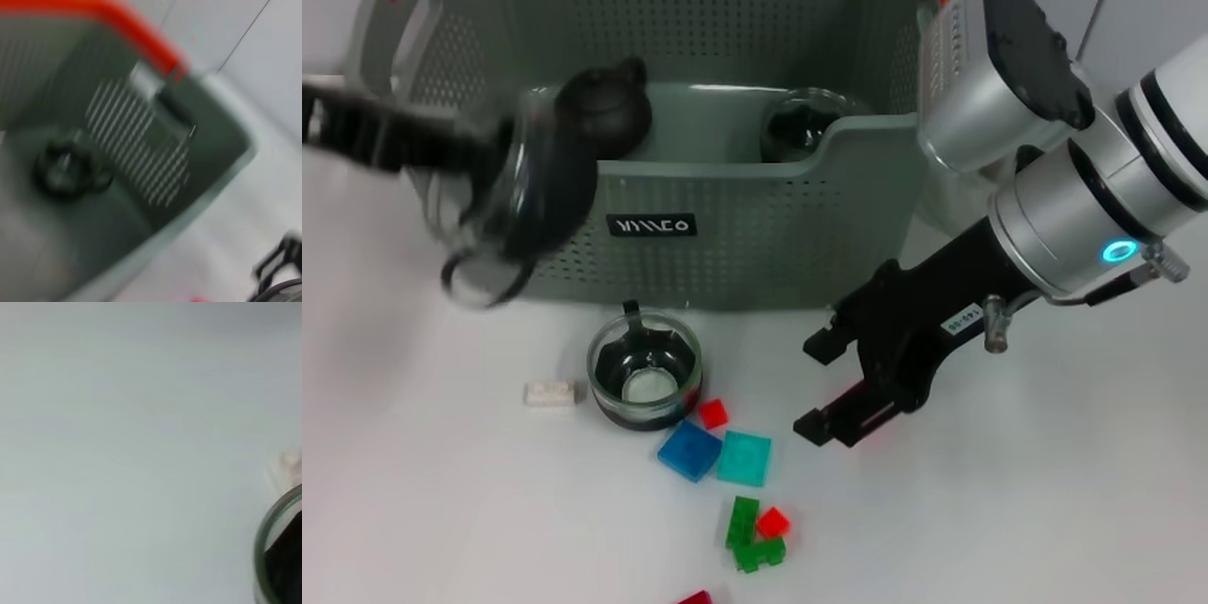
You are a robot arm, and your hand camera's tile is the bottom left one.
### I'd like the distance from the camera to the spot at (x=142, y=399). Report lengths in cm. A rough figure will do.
Approximately 41 cm.

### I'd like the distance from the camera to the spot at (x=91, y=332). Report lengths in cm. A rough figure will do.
Approximately 45 cm.

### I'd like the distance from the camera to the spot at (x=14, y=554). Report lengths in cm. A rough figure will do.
Approximately 37 cm.

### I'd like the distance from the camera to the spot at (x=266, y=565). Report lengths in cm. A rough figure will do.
Approximately 30 cm.

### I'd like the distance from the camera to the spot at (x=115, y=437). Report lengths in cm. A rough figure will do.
Approximately 40 cm.

